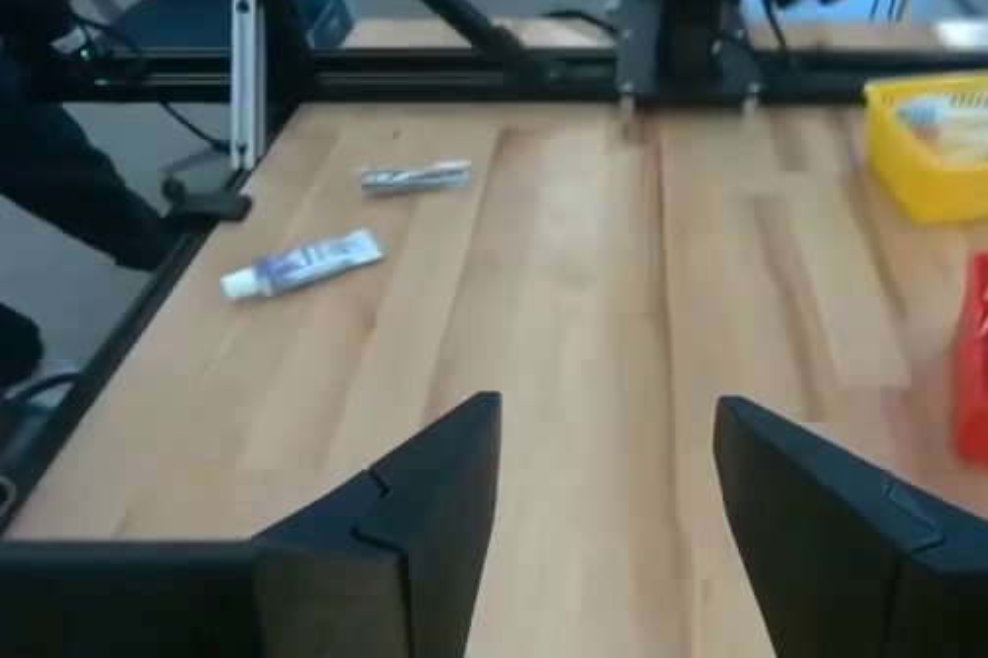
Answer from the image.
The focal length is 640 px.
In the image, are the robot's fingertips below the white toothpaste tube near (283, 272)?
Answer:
yes
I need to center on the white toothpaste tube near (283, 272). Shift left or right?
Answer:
left
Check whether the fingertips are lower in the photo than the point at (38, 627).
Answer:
no
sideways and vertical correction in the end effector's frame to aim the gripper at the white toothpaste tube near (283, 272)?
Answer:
19.0 centimetres to the left; 6.8 centimetres down
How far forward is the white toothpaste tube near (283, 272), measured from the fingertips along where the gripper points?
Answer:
around 29.7 centimetres
